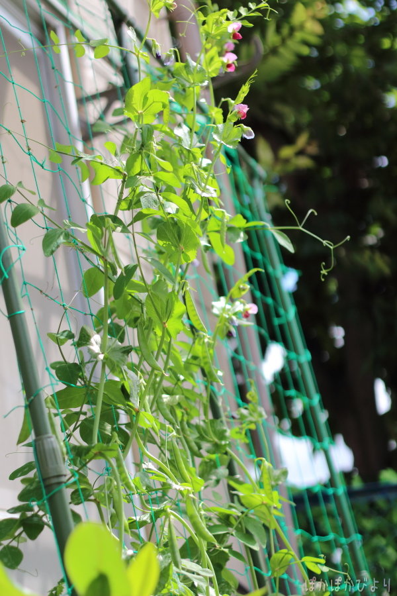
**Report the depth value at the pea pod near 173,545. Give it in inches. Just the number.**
52.8

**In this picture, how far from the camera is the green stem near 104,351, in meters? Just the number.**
1.450

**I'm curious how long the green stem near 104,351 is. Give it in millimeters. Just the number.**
238

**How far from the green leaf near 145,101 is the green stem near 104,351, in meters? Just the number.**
0.364

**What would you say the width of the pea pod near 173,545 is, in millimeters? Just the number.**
11

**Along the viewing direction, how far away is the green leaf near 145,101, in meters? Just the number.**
1.541

